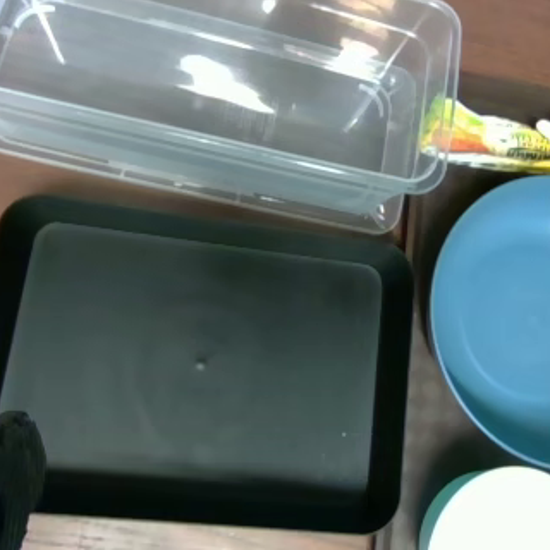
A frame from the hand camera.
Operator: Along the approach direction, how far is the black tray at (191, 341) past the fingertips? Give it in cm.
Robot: roughly 24 cm
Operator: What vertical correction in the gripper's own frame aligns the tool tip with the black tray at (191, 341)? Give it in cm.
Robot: down by 16 cm
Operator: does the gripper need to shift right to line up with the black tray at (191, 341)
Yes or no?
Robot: no
